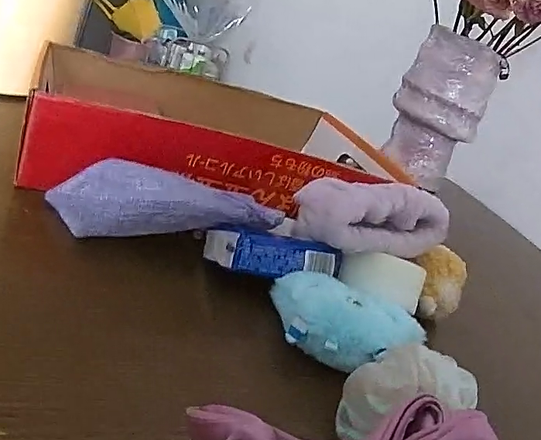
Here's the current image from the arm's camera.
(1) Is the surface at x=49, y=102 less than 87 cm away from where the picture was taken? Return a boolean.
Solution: True
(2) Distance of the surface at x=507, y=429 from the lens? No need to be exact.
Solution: Roughly 32 cm
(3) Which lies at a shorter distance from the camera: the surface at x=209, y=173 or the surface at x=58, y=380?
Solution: The surface at x=58, y=380
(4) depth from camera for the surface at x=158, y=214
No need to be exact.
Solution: Roughly 33 cm
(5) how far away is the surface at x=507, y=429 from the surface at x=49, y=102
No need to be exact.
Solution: Roughly 36 cm
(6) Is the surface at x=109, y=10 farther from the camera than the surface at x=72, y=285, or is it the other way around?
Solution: The surface at x=109, y=10
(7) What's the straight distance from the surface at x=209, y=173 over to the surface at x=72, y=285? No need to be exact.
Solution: Roughly 15 cm
